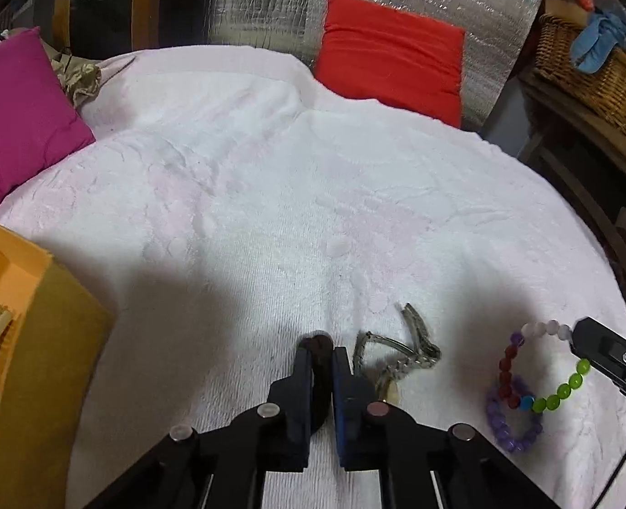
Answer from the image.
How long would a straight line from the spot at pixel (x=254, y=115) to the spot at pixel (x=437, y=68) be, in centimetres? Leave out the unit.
55
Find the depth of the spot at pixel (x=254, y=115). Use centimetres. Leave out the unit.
35
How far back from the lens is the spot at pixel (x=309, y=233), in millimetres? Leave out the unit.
204
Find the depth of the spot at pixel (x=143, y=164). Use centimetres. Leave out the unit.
24
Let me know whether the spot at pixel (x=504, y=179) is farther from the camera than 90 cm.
no
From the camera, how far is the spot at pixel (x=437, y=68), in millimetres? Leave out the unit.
567
